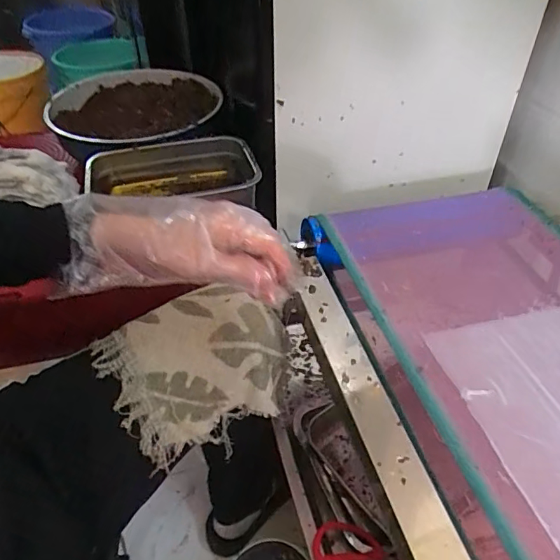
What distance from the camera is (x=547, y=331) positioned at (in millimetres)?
468

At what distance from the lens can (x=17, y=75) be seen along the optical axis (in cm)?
146.6

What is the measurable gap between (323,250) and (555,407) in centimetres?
30.0

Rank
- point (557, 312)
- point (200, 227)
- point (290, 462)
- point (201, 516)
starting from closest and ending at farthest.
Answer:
point (200, 227) < point (557, 312) < point (290, 462) < point (201, 516)

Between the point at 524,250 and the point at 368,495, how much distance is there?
378 millimetres

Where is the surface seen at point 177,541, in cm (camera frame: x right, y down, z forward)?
(-17.5, 44.5, 81.0)

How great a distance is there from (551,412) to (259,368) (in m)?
0.285

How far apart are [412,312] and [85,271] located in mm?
538

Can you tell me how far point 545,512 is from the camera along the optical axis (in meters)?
0.349

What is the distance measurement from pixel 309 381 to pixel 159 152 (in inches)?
15.38

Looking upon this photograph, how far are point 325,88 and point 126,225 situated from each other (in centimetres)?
40.9

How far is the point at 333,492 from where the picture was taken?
593 millimetres

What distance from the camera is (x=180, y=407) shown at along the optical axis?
1.652 feet

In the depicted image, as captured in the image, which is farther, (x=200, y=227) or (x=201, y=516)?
(x=201, y=516)

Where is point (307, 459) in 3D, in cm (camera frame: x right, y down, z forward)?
(3.6, 23.3, 62.0)

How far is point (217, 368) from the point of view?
518 millimetres

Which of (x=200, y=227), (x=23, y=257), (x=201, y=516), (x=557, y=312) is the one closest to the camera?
(x=200, y=227)

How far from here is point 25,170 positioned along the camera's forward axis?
0.572 meters

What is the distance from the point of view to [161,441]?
0.500 metres

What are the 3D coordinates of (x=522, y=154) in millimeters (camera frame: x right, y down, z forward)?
(377, -196, 752)

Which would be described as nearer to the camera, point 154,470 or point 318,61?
point 154,470

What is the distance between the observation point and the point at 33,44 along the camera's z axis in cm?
155.7

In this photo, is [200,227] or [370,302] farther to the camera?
[370,302]
